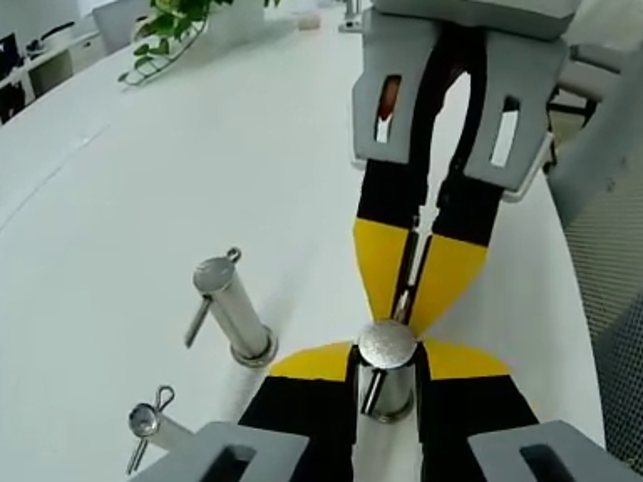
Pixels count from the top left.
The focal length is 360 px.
Depth check: is the spot at pixel [591, 390] in front of the spot at pixel [270, 57] from the camera's point of view? Answer yes or no. -> yes
So is the spot at pixel [509, 199] further from the camera than 30 cm, would you say? Answer yes or no. -> no
I need to know: is the spot at pixel [228, 62] nearer the camera than the spot at pixel [533, 260] is? Answer yes or no. -> no
Tell me the distance from the camera to the spot at pixel [118, 139]. Use cm. -> ~41.0 cm
At what distance from the camera does the spot at pixel [292, 10] appear? Use cm. -> ~101.7 cm
